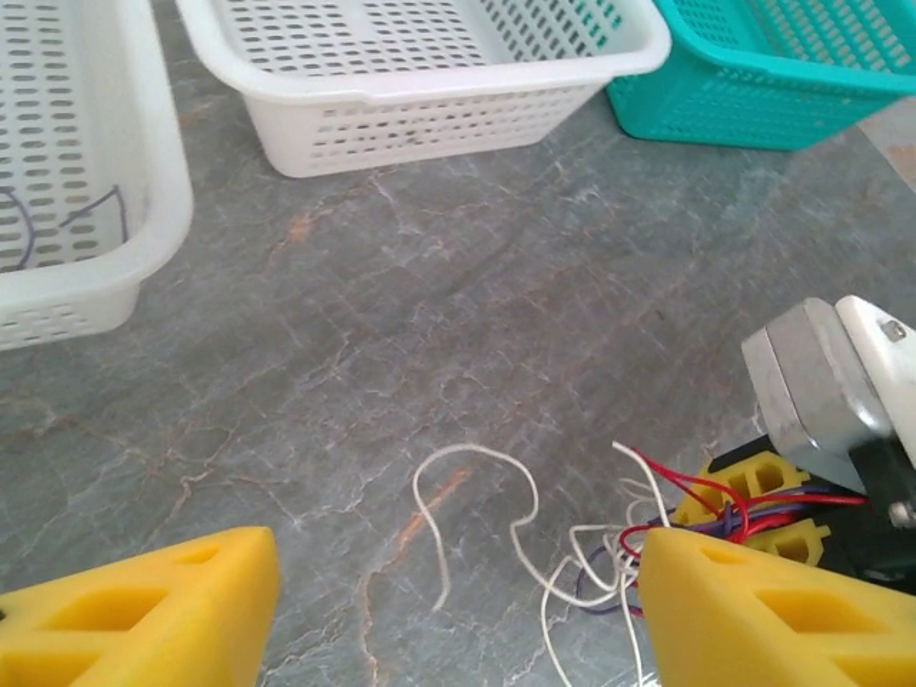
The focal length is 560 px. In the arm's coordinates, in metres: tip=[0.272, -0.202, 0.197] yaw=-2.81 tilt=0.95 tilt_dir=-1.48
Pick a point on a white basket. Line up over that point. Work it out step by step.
White basket: pixel (351, 85)
Spot straight below the gripper: (336, 597)
Offset right in the picture ≈ -0.021 m (measured in the arm's xy plane; from this camera angle, the point appears right of the landing spot)
Offset up in the picture ≈ 0.197 m
Picture right, in the arm's axes = (cos(yaw), sin(yaw)) = (cos(-2.81), sin(-2.81)) = (-0.946, -0.326)
Picture up, in the arm's axes = (-sin(yaw), cos(yaw)) = (0.326, -0.946)
Move = offset right * picture right + offset up * picture up = -0.021 * (-0.946, -0.326) + 0.197 * (0.326, -0.946) = (0.084, -0.180) m
New position = tip + move = (0.272, -0.202) + (0.084, -0.180) = (0.356, -0.382) m
Distance to move = sqrt(0.084^2 + (-0.180)^2) = 0.199 m
Already lined up (within 0.02 m)? 0.199 >= 0.02, so no
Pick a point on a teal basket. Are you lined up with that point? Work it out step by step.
Teal basket: pixel (777, 75)
Spot straight below the gripper: (336, 597)
Offset right in the picture ≈ 0.236 m
Offset up in the picture ≈ 0.292 m
Picture right, in the arm's axes = (cos(yaw), sin(yaw)) = (cos(-2.81), sin(-2.81)) = (-0.946, -0.326)
Picture up, in the arm's axes = (-sin(yaw), cos(yaw)) = (0.326, -0.946)
Move = offset right * picture right + offset up * picture up = 0.236 * (-0.946, -0.326) + 0.292 * (0.326, -0.946) = (-0.128, -0.353) m
New position = tip + move = (0.272, -0.202) + (-0.128, -0.353) = (0.144, -0.555) m
Distance to move = sqrt((-0.128)^2 + (-0.353)^2) = 0.375 m
Lined up (within 0.02 m)? 0.375 >= 0.02, so no
